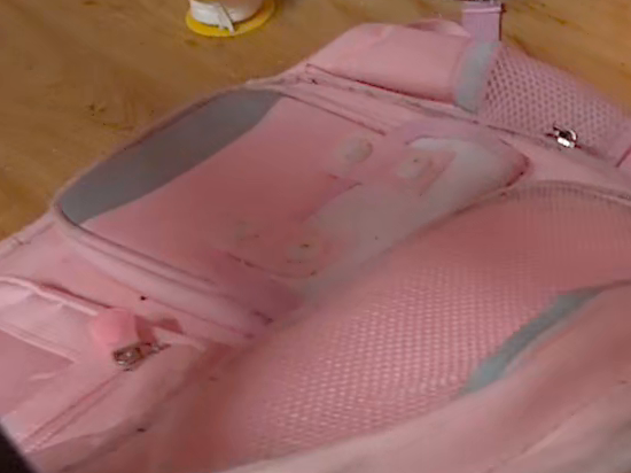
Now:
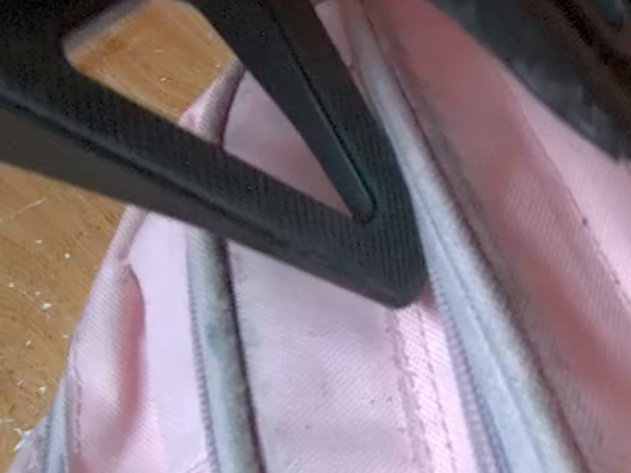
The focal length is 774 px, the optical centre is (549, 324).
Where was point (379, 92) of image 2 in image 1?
moved
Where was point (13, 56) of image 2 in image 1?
moved
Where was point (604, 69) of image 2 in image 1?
moved
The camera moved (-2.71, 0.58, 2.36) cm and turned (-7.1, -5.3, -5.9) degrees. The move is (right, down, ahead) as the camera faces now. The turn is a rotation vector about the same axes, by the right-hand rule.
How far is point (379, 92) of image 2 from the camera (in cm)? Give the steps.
In image 1: it moved, so can't triangulate
Depth ≈ 13.5 cm
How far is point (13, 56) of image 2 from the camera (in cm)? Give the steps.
In image 1: it moved, so can't triangulate
Depth ≈ 9.8 cm
